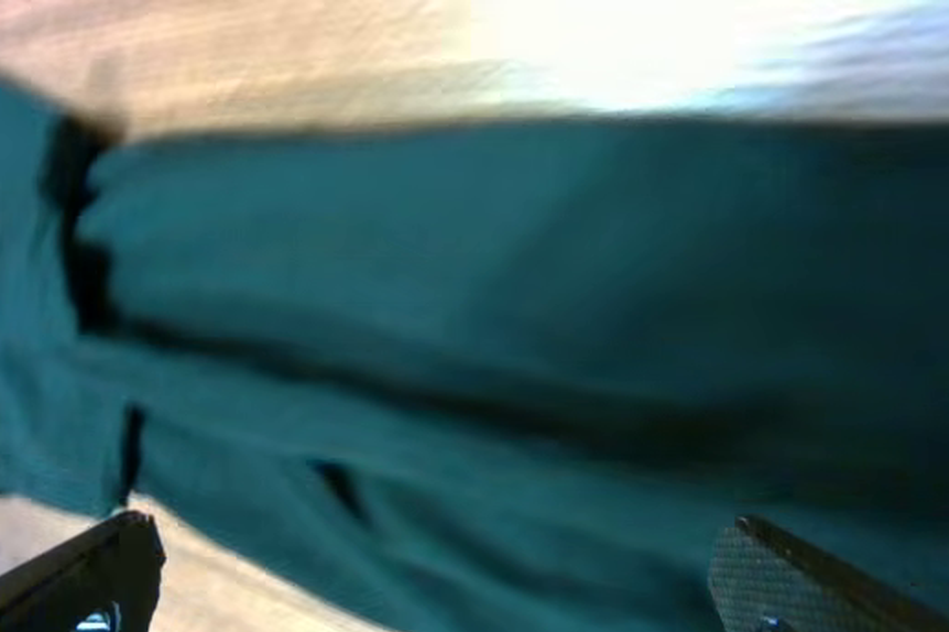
Vertically, in the tool's frame, how far is it from the tool tip's line to the fabric near x=552, y=275? Reply in plain English.
Shift 1.2 cm up to line up.
What side-to-side motion aligns the claw with the fabric near x=552, y=275? Reply in plain English.
Estimate: 3.3 cm right.
Give the depth of the fabric near x=552, y=275 relative to the camera. Reply in plain English.
The fabric near x=552, y=275 sits about 17.5 cm away.
